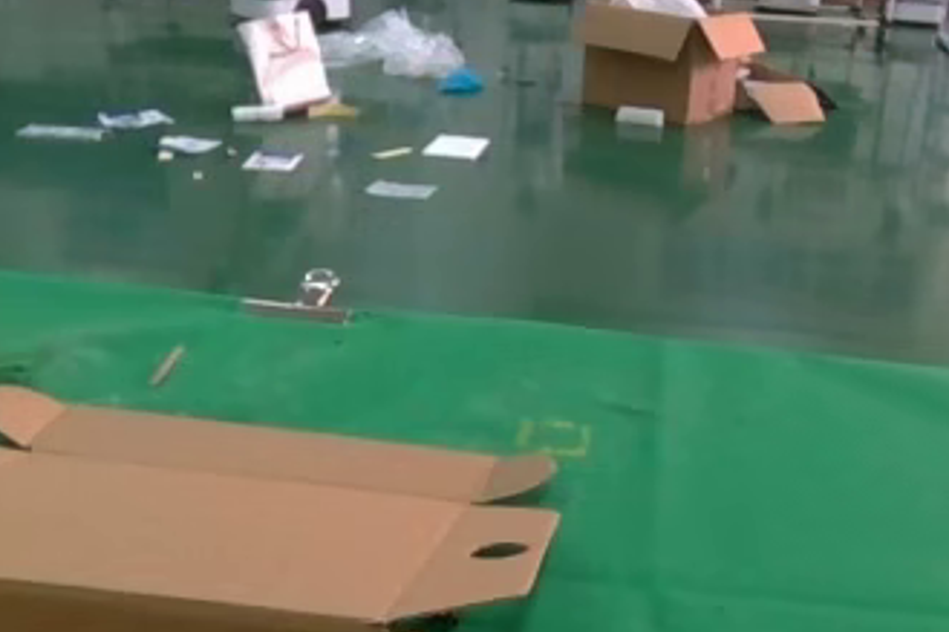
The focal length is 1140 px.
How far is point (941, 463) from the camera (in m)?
0.632
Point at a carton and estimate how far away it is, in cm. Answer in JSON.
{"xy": [659, 62], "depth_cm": 372.7}
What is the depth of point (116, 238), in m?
2.602
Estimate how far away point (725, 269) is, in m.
2.721
